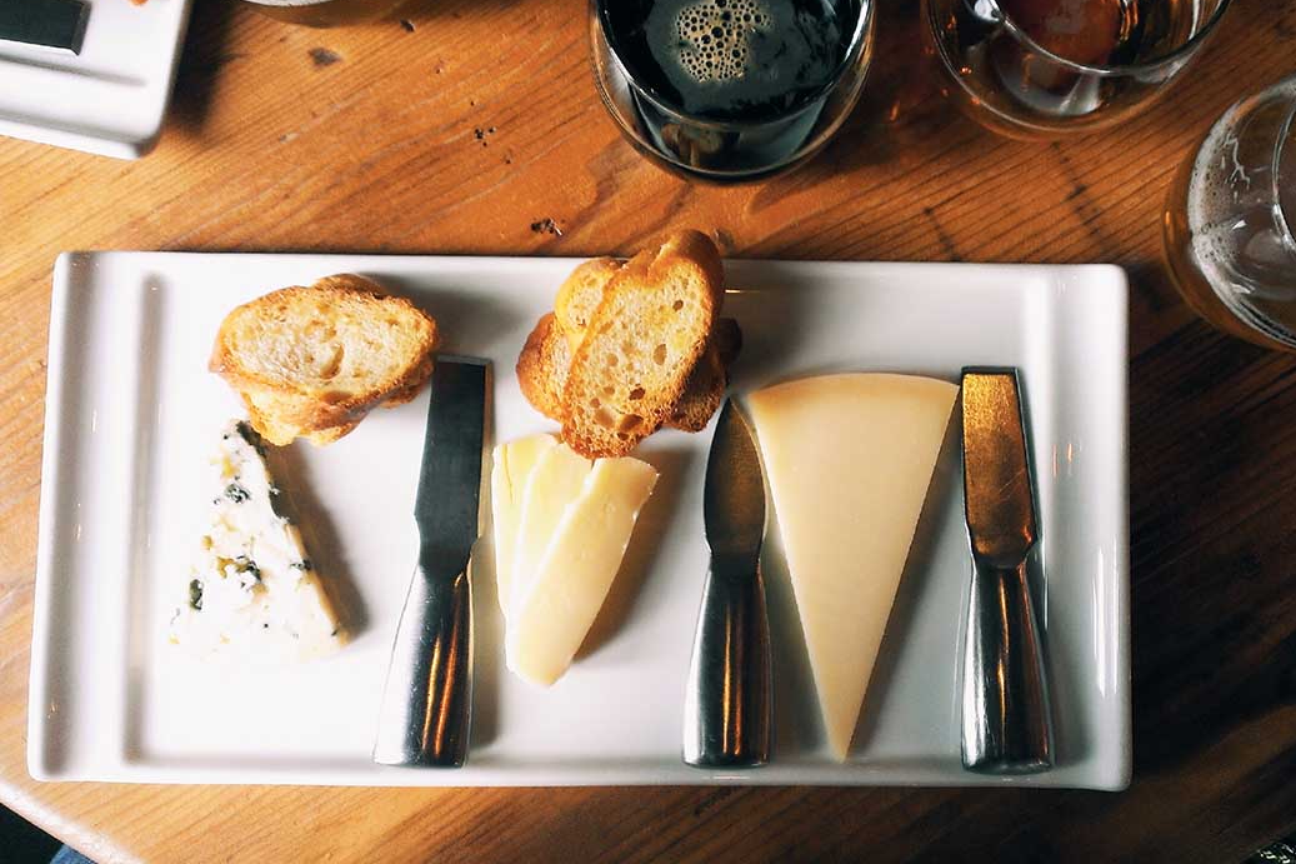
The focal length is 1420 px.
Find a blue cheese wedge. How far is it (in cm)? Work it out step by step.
Pixel: (249, 572)
Opposite edges: (228, 428), (268, 662)
Span in pixels = sqrt((268 - 228)**2 + (662 - 428)**2) = 237 px
True span ~ 7.6 cm
Depth = focal length * true span / span in pixels = 1420 * 7.6 / 237 = 45.5 cm
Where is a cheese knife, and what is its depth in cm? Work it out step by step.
Pixel: (438, 580)
Opposite edges: (420, 764), (465, 359)
Span in pixels = sqrt((465 - 420)**2 + (764 - 359)**2) = 407 px
True span ~ 13.0 cm
Depth = focal length * true span / span in pixels = 1420 * 13.0 / 407 = 45.4 cm
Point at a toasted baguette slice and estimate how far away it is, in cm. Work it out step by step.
Pixel: (323, 358)
Opposite edges: (211, 369), (436, 336)
Span in pixels = sqrt((436 - 211)**2 + (369 - 336)**2) = 227 px
True span ~ 7.1 cm
Depth = focal length * true span / span in pixels = 1420 * 7.1 / 227 = 44.4 cm
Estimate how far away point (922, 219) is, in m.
0.472
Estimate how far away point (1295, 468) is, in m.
0.472
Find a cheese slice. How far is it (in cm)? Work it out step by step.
Pixel: (849, 512)
Opposite edges: (834, 755), (857, 374)
Span in pixels = sqrt((857 - 834)**2 + (755 - 374)**2) = 382 px
True span ~ 12.3 cm
Depth = focal length * true span / span in pixels = 1420 * 12.3 / 382 = 45.7 cm
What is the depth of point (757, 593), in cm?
45.5
